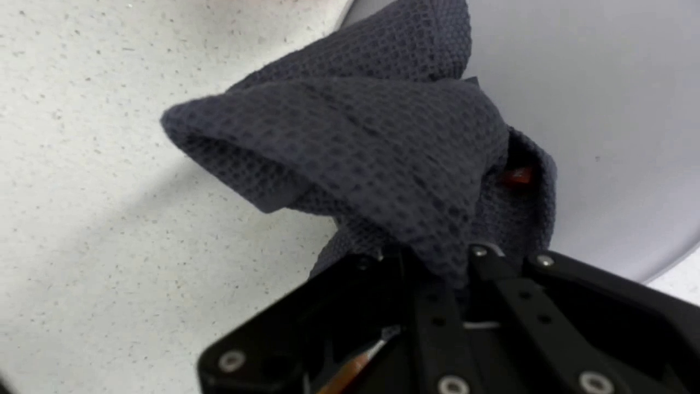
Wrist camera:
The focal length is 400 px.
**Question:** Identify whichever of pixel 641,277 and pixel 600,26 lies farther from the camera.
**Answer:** Pixel 641,277

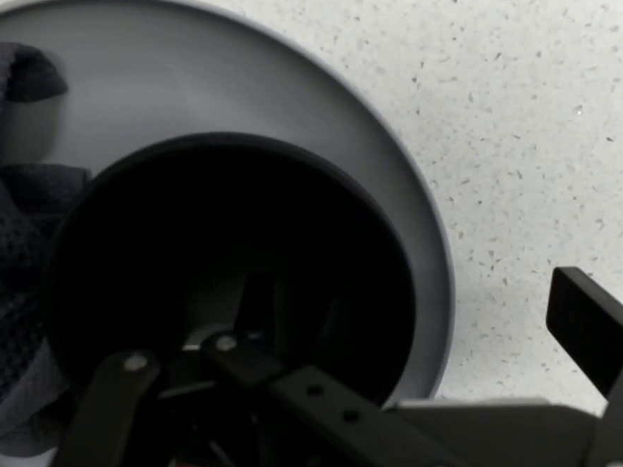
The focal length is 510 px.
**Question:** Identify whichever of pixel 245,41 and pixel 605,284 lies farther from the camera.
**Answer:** Pixel 605,284

